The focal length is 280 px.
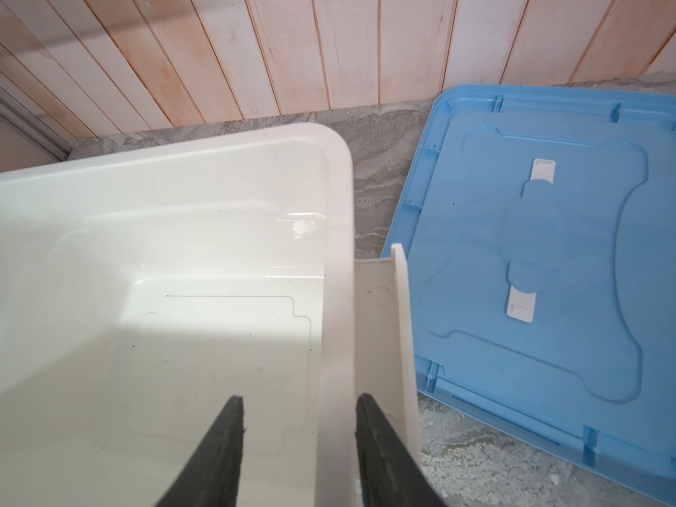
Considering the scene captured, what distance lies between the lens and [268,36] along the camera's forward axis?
0.335 metres

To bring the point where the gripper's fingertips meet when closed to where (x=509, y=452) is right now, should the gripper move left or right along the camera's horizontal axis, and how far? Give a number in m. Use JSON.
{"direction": "right", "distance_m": 0.142}

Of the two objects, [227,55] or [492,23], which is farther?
[227,55]

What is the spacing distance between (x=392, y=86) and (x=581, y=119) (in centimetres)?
20.4

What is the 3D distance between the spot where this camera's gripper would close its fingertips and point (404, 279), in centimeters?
7.6

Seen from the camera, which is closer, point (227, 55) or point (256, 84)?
point (227, 55)

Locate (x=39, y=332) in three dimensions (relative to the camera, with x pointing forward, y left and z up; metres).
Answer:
(0.235, 0.287, -0.072)

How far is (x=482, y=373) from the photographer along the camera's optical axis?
0.254 meters

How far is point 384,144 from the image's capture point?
1.223ft

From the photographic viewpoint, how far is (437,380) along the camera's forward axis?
25.5 cm

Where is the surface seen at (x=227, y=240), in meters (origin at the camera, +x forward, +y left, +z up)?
(0.257, 0.106, 0.011)

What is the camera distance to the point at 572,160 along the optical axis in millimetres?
320

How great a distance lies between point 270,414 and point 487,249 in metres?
0.254

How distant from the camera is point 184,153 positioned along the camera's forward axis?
0.174 m

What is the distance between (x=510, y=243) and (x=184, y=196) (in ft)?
0.971

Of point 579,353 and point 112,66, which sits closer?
point 579,353

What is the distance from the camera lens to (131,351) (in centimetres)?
30.3

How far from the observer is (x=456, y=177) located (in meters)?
0.329

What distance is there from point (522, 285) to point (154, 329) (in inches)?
15.15

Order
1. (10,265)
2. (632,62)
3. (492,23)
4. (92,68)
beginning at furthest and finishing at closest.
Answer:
(92,68) → (632,62) → (492,23) → (10,265)

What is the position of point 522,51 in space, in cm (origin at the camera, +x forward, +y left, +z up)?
(34.3, -20.2, 21.0)

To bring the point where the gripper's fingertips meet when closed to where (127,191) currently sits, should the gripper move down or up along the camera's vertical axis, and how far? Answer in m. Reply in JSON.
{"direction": "up", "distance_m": 0.096}

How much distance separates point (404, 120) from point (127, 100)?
43.9 centimetres

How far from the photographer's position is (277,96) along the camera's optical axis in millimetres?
401

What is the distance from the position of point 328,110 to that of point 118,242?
32.0cm

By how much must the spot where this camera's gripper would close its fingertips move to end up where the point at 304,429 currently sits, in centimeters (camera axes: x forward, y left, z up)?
(16.2, 1.7, -10.0)

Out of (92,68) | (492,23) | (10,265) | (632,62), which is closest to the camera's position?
(10,265)
